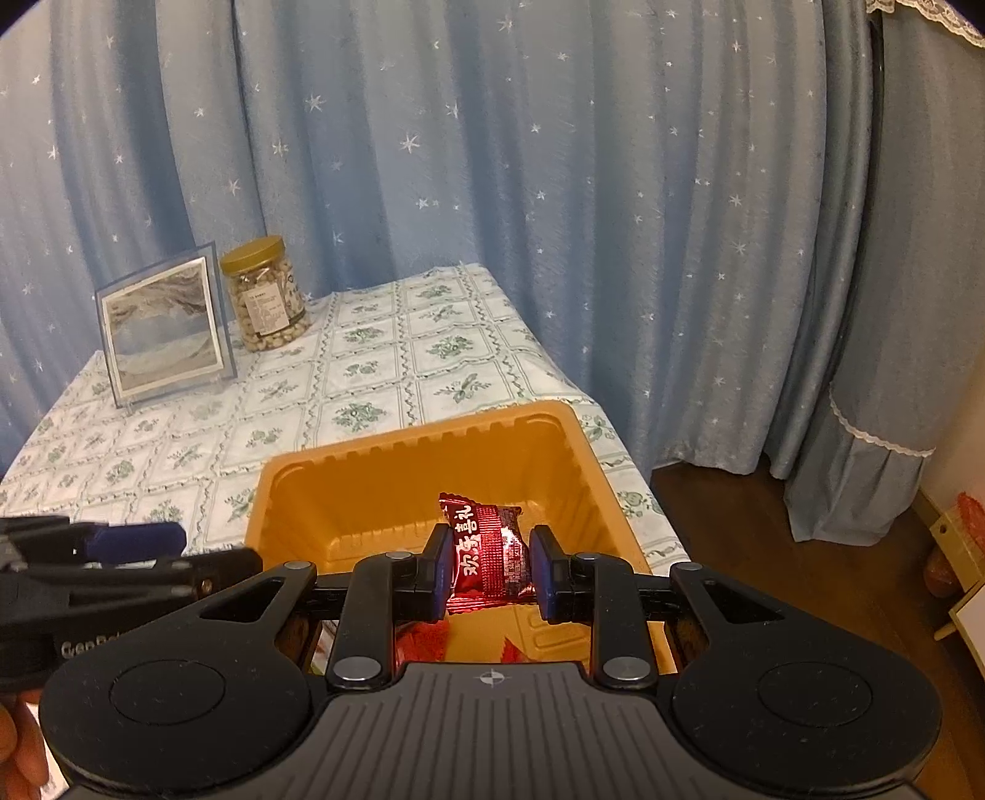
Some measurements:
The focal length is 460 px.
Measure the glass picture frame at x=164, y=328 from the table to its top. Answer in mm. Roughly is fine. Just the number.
155
